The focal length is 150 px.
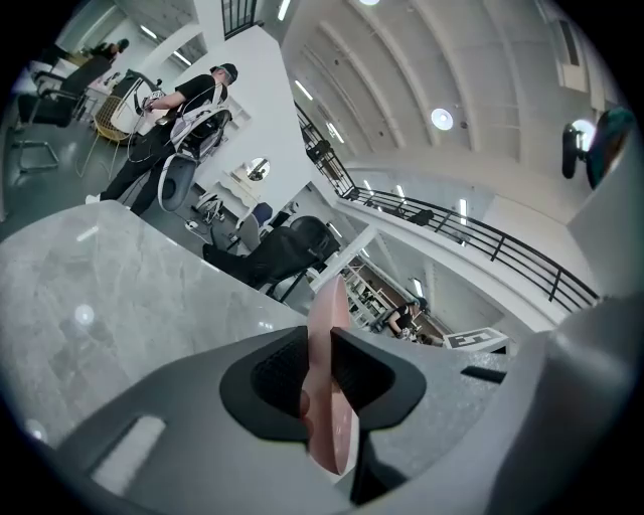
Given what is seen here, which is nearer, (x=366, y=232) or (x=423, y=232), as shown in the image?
(x=423, y=232)

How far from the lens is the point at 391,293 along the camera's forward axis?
398.9 cm

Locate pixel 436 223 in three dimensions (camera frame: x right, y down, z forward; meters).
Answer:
(2.685, -0.696, 2.984)

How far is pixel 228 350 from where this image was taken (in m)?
0.06

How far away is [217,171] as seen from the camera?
242.8 cm

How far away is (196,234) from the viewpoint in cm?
164.4

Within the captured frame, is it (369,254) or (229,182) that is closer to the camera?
(229,182)

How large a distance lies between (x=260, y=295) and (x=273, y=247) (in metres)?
0.26

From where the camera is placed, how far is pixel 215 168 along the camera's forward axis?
238.2cm

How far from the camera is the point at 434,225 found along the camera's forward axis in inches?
117.92

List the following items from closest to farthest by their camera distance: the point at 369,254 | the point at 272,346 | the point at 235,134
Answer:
the point at 272,346
the point at 235,134
the point at 369,254

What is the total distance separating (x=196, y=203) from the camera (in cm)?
212.7

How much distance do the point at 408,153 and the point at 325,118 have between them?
321.8 cm

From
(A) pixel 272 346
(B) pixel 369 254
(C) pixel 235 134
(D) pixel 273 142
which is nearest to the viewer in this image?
(A) pixel 272 346

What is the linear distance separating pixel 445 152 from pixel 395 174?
1.72m

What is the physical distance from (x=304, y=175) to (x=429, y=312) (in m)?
6.36

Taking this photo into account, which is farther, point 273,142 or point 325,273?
point 325,273

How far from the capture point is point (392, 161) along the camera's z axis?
4.46m

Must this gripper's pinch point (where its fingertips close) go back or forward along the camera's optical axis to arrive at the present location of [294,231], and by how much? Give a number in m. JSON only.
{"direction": "forward", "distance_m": 0.671}

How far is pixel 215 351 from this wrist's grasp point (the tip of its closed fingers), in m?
0.08

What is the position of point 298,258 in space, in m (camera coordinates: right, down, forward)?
(-0.129, 0.025, 0.896)

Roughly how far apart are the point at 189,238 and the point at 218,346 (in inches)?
70.76

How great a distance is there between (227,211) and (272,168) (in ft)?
4.31

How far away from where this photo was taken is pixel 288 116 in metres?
2.45

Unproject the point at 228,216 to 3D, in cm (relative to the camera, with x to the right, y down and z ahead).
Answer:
(-188.5, -77.0, 283.1)

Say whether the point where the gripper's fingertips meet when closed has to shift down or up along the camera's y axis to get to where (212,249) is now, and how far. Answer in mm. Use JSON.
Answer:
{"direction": "up", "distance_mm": 78}

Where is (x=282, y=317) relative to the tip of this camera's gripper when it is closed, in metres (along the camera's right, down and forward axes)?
(-0.172, 0.224, 0.513)
